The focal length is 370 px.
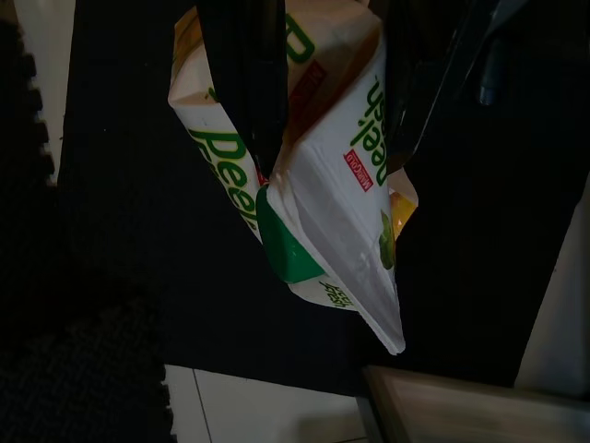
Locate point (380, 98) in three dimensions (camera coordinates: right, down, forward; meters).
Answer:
(0.019, -0.029, 0.082)

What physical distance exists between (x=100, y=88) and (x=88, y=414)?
0.550 metres

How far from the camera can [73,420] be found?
0.573m

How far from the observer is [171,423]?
2.476 feet

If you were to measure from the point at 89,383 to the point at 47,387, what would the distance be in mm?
70

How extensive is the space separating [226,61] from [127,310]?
68.8 centimetres

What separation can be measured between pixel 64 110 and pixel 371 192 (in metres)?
0.736

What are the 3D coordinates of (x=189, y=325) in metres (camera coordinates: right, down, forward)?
(-0.205, 0.187, 0.707)

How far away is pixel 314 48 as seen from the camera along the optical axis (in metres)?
0.084

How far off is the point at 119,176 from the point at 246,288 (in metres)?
0.308

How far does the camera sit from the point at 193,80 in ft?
0.321

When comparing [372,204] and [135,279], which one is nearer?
[372,204]

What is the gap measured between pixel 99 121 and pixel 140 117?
7.4 cm

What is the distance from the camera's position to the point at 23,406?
1.676 ft

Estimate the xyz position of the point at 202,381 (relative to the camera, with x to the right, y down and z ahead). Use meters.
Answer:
(-0.188, 0.309, 0.735)

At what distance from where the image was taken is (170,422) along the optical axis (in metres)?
0.755

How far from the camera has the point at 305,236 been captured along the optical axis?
0.266 ft

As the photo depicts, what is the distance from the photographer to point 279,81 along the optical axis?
70 millimetres

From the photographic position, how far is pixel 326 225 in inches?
3.23

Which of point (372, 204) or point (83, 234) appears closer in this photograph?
point (372, 204)

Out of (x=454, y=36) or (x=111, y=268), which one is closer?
(x=454, y=36)
